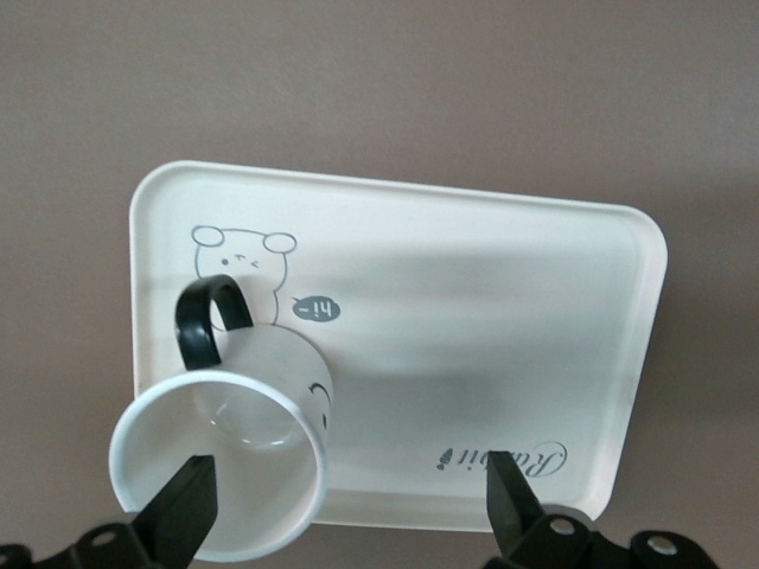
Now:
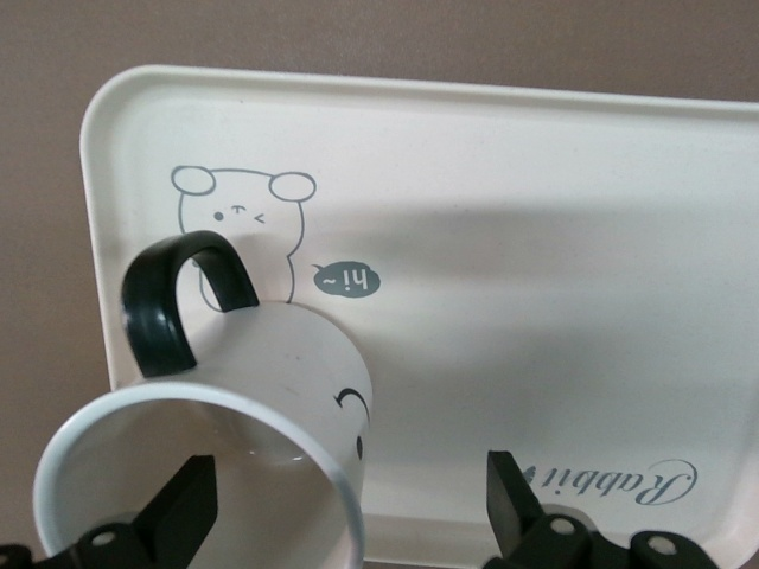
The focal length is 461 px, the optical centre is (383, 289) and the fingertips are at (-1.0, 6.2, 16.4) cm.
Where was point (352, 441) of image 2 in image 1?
[320, 415]
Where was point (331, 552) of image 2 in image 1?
[297, 502]
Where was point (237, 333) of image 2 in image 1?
[241, 344]
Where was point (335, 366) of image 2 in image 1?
[308, 368]
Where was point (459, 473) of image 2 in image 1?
[398, 454]
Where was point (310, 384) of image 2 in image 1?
[293, 377]
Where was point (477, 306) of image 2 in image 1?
[409, 329]
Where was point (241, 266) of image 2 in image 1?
[242, 298]
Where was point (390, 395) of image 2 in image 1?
[345, 393]
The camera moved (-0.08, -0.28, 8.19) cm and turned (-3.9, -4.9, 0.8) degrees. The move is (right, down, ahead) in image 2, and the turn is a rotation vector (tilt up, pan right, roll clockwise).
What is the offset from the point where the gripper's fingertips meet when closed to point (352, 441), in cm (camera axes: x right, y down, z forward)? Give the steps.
Match in image 1: (320, 415)
Lens distortion: small
With the camera's turn undone = (320, 415) rotated by (3.9, 4.9, -0.8) degrees = (362, 382)
Parallax in y = 382 - 441 = -59 px
Pixels from centre = 382 - 289 = 93 px
Depth = (focal length * move down - pixels from centre * move ahead) / parallax = (461 * (-0.28) - 93 * 8.19) / (-59) = (-129.08 - 761.67) / (-59) = -890.75 / (-59) = 15.1 cm
Right of the camera = (x - centre x) * depth / focal length = (352 - 383) * 15.1 / 461 = -1.0 cm
Down from the camera = (y - centre y) * depth / focal length = (441 - 289) * 15.1 / 461 = 5.0 cm
Offset = (right, down, depth) - fingertips = (-1.0, 5.0, 15.1) - (-1.0, 6.2, 16.4) = (0.0, -1.2, -1.3) cm
Would closing now pinch that exact spot? maybe
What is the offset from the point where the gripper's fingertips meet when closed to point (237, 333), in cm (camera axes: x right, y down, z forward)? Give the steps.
Match in image 1: (241, 344)
Lens distortion: small
With the camera's turn undone = (241, 344) rotated by (3.9, 4.9, -0.8) degrees = (284, 313)
Parallax in x = 284 - 237 = 47 px
Pixels from centre = 284 - 383 = -99 px
Depth = (focal length * move right - pixels from centre * move ahead) / parallax = (461 * (-0.08) - (-99) * 8.19) / 47 = (-36.88 - (-810.81)) / 47 = 773.93 / 47 = 16.5 cm
Right of the camera = (x - centre x) * depth / focal length = (237 - 383) * 16.5 / 461 = -5.2 cm
Down from the camera = (y - centre y) * depth / focal length = (333 - 289) * 16.5 / 461 = 1.6 cm
Offset = (right, down, depth) - fingertips = (-5.2, 1.6, 16.5) - (-1.0, 6.2, 16.4) = (-4.2, -4.6, 0.1) cm
Would closing now pinch that exact spot? no
